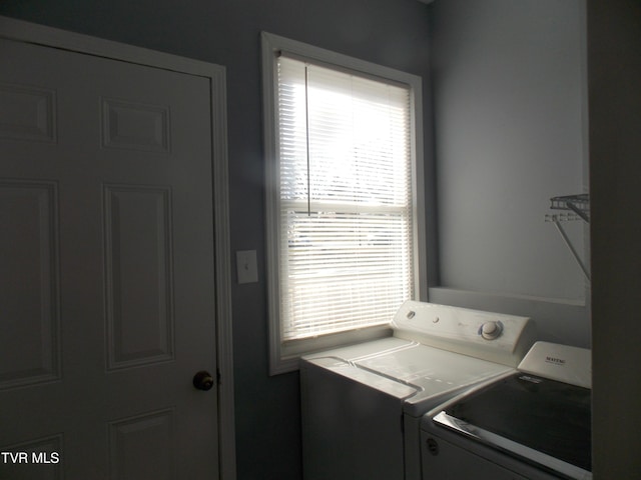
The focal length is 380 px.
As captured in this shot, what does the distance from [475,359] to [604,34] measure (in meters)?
1.48

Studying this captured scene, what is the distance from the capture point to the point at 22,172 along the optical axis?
1216 mm

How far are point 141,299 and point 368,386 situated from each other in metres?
0.91

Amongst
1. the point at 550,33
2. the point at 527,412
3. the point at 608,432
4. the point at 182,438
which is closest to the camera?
the point at 608,432

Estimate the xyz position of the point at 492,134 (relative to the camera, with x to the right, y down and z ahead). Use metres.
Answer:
(0.95, -0.58, 2.08)

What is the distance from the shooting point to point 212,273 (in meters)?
1.57

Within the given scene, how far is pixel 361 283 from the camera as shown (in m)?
2.06

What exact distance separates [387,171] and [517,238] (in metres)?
0.78

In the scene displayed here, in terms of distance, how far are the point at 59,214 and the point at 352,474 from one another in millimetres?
1442

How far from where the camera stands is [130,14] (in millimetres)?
1426

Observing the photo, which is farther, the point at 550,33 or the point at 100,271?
the point at 550,33

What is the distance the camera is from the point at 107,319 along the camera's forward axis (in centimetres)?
135

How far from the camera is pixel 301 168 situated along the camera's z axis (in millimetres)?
1860

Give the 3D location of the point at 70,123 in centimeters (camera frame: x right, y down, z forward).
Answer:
(-85, -40, 129)

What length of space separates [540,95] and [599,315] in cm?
170

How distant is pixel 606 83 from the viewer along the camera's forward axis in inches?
21.4

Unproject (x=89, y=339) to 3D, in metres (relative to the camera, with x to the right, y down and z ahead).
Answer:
(-0.80, 0.35, 1.32)

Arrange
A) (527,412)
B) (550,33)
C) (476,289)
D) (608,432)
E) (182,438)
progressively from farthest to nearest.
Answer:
(476,289), (550,33), (182,438), (527,412), (608,432)

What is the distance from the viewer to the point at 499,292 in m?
2.05

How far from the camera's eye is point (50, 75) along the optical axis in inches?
49.8

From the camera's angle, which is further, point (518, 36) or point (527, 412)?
point (518, 36)

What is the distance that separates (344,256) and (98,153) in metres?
1.19

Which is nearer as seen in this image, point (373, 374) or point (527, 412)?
point (527, 412)
